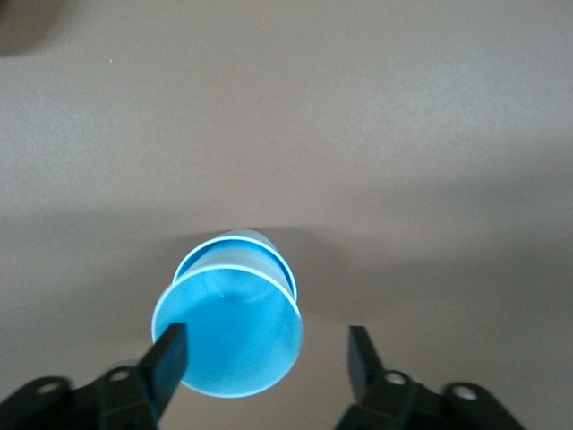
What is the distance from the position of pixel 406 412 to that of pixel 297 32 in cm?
26.3

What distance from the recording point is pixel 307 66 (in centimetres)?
27.2

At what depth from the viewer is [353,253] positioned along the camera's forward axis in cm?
29.5

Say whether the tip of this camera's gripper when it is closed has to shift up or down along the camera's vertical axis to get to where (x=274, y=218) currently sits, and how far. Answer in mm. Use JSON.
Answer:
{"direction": "up", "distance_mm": 63}

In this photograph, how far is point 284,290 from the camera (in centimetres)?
17.8

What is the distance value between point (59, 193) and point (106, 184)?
39 mm

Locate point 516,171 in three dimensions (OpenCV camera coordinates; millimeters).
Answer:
(192, -40, 292)

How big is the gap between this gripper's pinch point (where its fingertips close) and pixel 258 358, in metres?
0.03

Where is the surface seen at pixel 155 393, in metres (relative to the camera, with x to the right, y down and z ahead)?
(-0.048, 0.062, 0.123)

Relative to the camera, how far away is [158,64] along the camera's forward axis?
26.6 centimetres

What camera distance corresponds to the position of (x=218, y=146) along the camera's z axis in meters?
0.28

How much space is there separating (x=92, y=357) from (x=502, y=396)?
0.38 meters

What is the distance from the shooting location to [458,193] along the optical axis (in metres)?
0.29

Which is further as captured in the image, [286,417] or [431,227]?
[286,417]

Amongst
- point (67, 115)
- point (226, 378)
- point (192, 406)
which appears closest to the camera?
point (226, 378)

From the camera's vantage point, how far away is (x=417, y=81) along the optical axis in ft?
0.91

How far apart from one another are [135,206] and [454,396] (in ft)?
0.84

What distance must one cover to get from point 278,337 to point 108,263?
174mm

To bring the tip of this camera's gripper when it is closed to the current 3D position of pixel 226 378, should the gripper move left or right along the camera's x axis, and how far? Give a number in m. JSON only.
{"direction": "left", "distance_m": 0.021}

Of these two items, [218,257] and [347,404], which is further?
[347,404]

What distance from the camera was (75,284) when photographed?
288 mm

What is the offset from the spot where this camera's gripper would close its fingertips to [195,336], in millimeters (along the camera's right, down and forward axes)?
(-42, 4, 30)

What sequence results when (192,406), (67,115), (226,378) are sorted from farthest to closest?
(192,406)
(67,115)
(226,378)

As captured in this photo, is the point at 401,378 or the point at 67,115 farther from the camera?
the point at 67,115

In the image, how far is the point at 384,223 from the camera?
11.53 inches

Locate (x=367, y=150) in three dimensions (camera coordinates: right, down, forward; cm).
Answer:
(6.4, -5.5, 28.3)

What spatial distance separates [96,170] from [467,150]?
0.996ft
